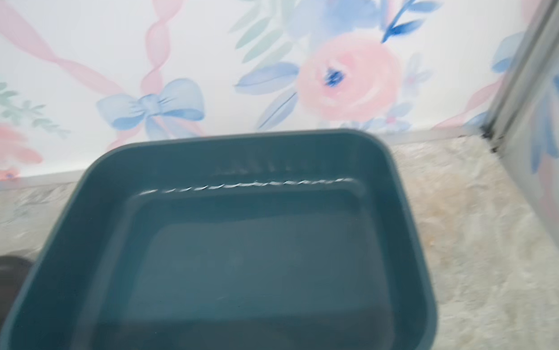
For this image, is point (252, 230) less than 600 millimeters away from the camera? Yep.
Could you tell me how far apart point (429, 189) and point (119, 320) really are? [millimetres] 387
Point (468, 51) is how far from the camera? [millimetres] 393
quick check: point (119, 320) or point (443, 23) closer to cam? point (119, 320)
